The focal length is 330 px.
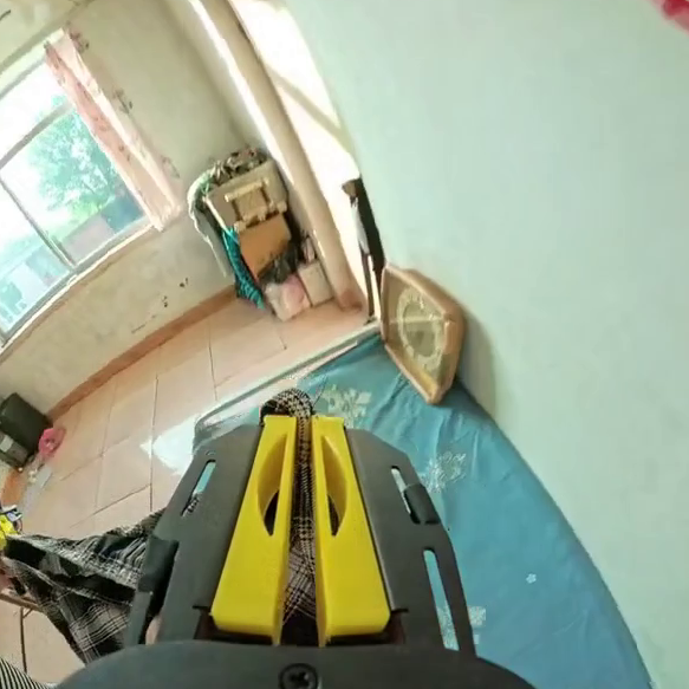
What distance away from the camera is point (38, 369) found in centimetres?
327.7

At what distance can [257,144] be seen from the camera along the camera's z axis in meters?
2.575

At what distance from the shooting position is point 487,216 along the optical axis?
782 millimetres

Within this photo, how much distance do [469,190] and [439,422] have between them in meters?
0.798

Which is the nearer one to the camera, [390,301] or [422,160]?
[422,160]

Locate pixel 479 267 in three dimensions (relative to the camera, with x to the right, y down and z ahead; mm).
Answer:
(379, -227, 920)

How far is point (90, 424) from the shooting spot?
3.247 metres

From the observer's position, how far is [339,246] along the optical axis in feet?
8.713

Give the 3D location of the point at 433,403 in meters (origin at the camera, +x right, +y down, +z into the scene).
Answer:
(0.343, 0.214, 1.252)

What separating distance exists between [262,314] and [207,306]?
0.933 meters

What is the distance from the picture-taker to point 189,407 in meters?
2.834

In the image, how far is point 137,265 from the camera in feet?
10.979

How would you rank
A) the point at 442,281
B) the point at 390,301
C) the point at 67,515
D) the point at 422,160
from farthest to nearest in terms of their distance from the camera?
1. the point at 67,515
2. the point at 390,301
3. the point at 442,281
4. the point at 422,160

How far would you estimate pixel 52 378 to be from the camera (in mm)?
3439

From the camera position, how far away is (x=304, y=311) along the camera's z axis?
322.5cm

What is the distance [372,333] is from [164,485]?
204.9 cm

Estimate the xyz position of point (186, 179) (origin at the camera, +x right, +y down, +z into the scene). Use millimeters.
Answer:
(-1489, -1732, 2972)

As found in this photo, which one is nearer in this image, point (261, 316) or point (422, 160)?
point (422, 160)

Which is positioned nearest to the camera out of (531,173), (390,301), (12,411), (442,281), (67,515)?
(531,173)

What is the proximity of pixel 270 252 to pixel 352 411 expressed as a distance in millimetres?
2082

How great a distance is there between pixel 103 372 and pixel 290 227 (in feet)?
10.491

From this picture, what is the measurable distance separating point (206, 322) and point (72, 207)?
2109mm

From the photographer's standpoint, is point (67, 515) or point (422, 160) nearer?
point (422, 160)
